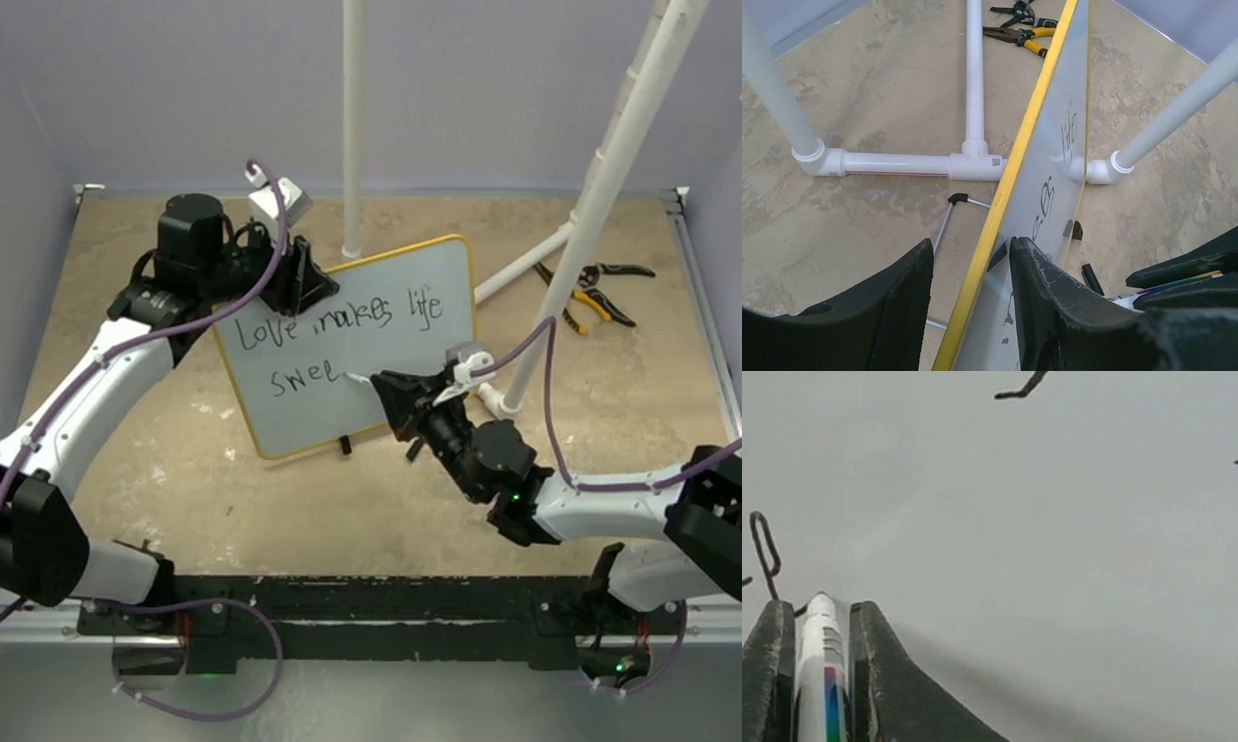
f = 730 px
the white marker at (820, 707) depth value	11.4 cm
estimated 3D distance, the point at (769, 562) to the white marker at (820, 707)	12.2 cm
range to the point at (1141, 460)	18.5 cm
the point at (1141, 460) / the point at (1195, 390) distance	2.0 cm
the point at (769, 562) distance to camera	22.5 cm
